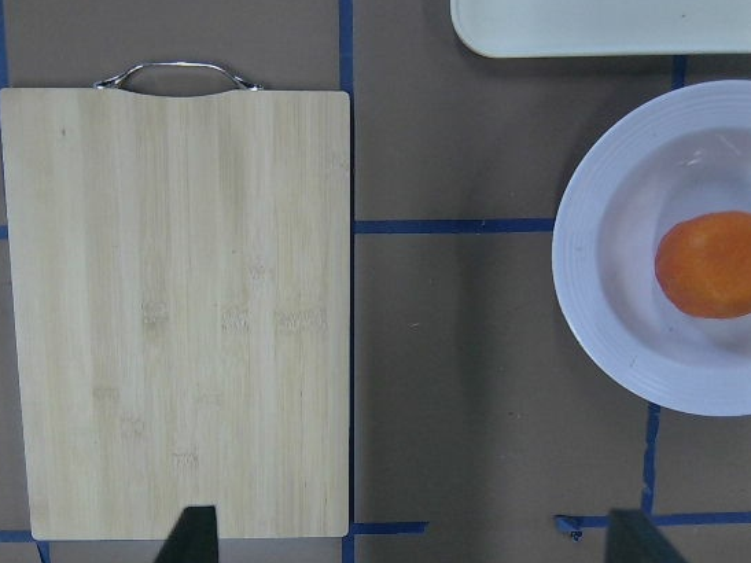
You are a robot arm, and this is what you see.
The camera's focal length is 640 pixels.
Robot self-check: advance 0.4 m in gripper direction; still short of the round white plate seen at (705, 148)?
No.
You're trying to reach the orange seen at (720, 262). Move left or right?
right
The orange seen at (720, 262) relative to the end effector axis, up/down, as seen from the wrist camera, in meters?
up 0.056
